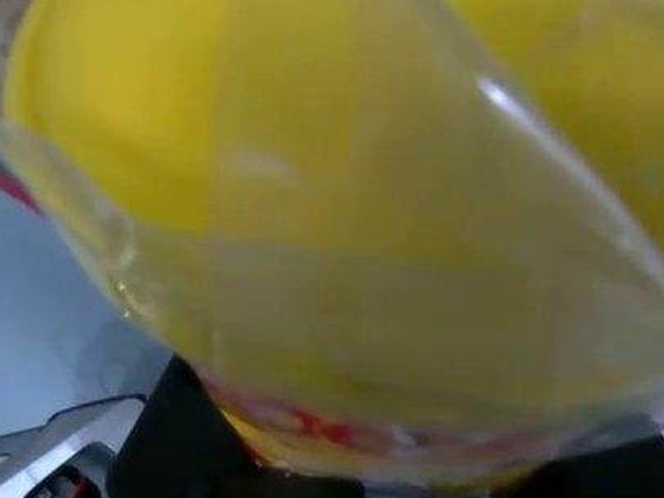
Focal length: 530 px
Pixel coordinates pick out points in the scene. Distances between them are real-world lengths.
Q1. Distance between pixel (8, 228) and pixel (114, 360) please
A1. around 42.6 cm

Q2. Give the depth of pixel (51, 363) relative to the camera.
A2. around 114.6 cm

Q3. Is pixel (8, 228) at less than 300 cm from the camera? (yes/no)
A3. yes

